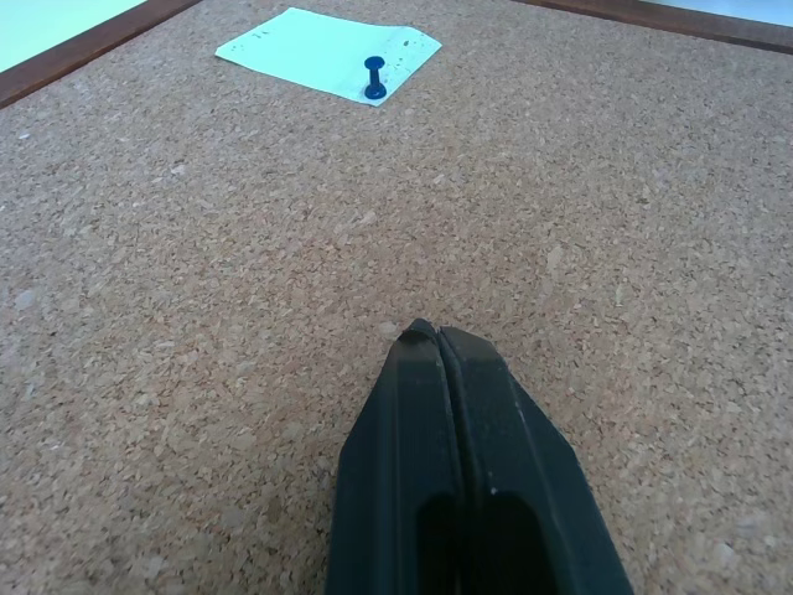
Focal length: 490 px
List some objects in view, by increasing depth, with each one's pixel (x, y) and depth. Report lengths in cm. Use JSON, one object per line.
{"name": "cork board", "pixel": [210, 267], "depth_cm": 12.2}
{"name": "blue push pin", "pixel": [376, 89], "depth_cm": 16.8}
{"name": "light green paper", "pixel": [311, 50], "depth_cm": 18.9}

